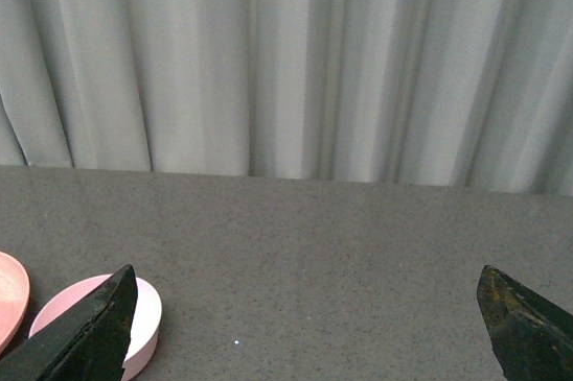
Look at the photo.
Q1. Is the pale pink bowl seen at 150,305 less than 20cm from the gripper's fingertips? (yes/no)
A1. No

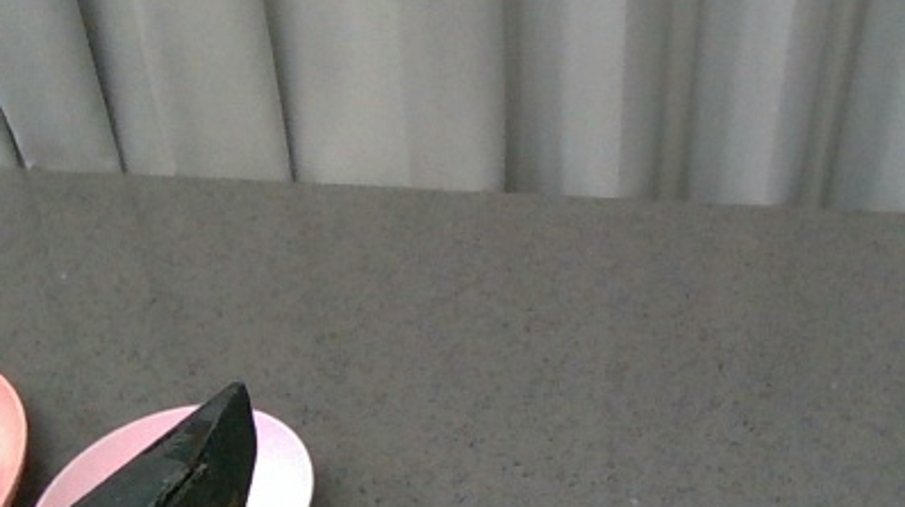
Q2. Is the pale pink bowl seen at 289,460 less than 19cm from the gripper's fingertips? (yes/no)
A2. No

